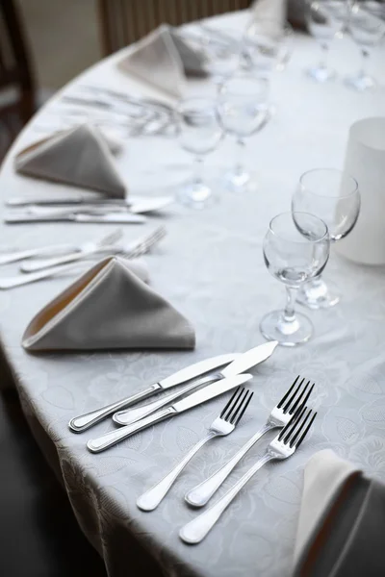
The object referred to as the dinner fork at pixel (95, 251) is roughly 19 centimeters long.
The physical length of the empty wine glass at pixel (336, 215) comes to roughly 17 centimeters.
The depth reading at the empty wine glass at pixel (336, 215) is 123 centimeters.
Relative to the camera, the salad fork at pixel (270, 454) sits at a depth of 104 centimeters.
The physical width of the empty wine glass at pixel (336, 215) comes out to 8 centimeters.
